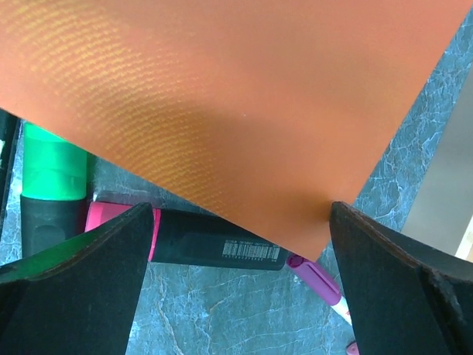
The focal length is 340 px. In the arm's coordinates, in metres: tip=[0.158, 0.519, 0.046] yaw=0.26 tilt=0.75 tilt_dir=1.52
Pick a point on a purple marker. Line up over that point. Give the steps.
Purple marker: at (327, 288)
Where the gripper would land: (240, 207)
Error right in the picture: about 0.060 m
Error up in the picture: about -0.063 m
Picture right, in the arm's axes = (cos(yaw), sin(yaw)) = (cos(0.26), sin(0.26)) = (0.966, 0.257)
Picture up, in the arm's axes = (-sin(yaw), cos(yaw)) = (-0.257, 0.966)
Move = error right * picture right + error up * picture up = 0.060 * (0.966, 0.257) + (-0.063) * (-0.257, 0.966) = (0.074, -0.045) m
Goal = tip + move = (0.158, 0.519) + (0.074, -0.045) = (0.232, 0.474) m
Length of the move = sqrt(0.074^2 + (-0.045)^2) = 0.087 m
Already lined up (within 0.02 m)? 0.087 >= 0.02, so no
